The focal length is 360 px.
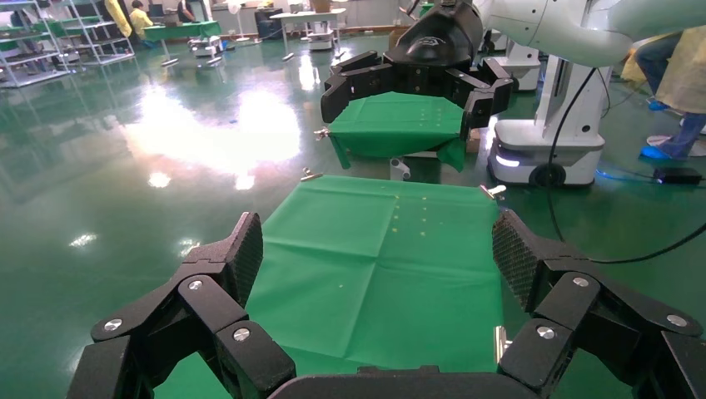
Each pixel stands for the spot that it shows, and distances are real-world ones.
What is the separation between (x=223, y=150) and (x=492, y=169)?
184.9cm

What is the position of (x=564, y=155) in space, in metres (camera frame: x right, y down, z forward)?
(1.033, -0.240, 1.764)

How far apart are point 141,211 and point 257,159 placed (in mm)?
812

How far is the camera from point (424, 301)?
69.0 cm

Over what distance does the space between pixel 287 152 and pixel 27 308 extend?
1.64m

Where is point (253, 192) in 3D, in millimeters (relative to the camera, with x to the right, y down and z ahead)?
(-599, -69, 2164)

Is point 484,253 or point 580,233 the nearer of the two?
point 484,253

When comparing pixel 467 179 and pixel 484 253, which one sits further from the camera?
pixel 467 179

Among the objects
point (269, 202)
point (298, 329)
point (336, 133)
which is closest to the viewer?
point (298, 329)

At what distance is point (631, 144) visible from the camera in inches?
91.34

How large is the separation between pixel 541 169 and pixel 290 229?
1473mm

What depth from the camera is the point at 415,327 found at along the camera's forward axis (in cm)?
64.4

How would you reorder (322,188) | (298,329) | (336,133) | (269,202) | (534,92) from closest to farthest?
1. (298,329)
2. (322,188)
3. (336,133)
4. (269,202)
5. (534,92)

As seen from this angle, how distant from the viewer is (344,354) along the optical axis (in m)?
0.61

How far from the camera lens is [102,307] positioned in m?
1.44

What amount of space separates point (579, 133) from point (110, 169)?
2.80m

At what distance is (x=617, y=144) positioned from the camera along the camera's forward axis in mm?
2319

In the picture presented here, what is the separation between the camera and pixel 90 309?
1.43 m

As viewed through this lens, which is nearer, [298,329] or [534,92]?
[298,329]

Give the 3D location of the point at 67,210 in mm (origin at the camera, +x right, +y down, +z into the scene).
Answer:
(-1607, 38, 2016)

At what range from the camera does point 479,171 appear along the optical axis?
2.15 meters

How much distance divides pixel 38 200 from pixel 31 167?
1.846ft

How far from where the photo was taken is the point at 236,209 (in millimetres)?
2008
